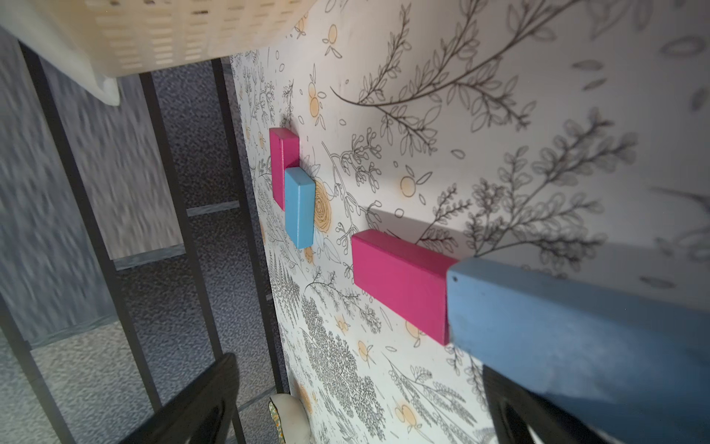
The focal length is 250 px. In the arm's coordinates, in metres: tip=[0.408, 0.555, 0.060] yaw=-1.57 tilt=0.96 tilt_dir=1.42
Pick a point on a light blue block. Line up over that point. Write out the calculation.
Light blue block: pixel (610, 352)
Spot straight below the gripper: (414, 331)
Offset right in the image ≈ 0.056 m
Offset up in the image ≈ 0.034 m (as if seen from straight overhead; perspective puts the point's pixel below the landing spot)
Image right, in the arm's axes = (cos(yaw), sin(yaw)) = (cos(-1.57), sin(-1.57)) = (0.001, -1.000)
Image up, in the arm's axes = (-sin(yaw), cos(yaw)) = (1.000, 0.001)
Move = offset right × image right + offset up × image up = 0.056 × (0.001, -1.000) + 0.034 × (1.000, 0.001) = (0.034, -0.056) m
New position = tip + move = (0.408, 0.555) + (0.034, -0.056) = (0.442, 0.499) m
Distance to move = √(0.034² + (-0.056)²) = 0.066 m
Already lined up (within 0.02 m)? 0.066 ≥ 0.02, so no
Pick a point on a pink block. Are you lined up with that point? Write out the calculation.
Pink block: pixel (400, 272)
Spot straight below the gripper: (414, 331)
Offset right in the image ≈ -0.010 m
Offset up in the image ≈ 0.023 m
Image right, in the arm's axes = (cos(yaw), sin(yaw)) = (cos(-1.57), sin(-1.57)) = (0.001, -1.000)
Image up, in the arm's axes = (-sin(yaw), cos(yaw)) = (1.000, 0.001)
Move = offset right × image right + offset up × image up = -0.010 × (0.001, -1.000) + 0.023 × (1.000, 0.001) = (0.023, 0.010) m
New position = tip + move = (0.408, 0.555) + (0.023, 0.010) = (0.431, 0.565) m
Distance to move = √(0.023² + 0.010²) = 0.025 m
Lined up (within 0.02 m)? 0.025 ≥ 0.02, so no
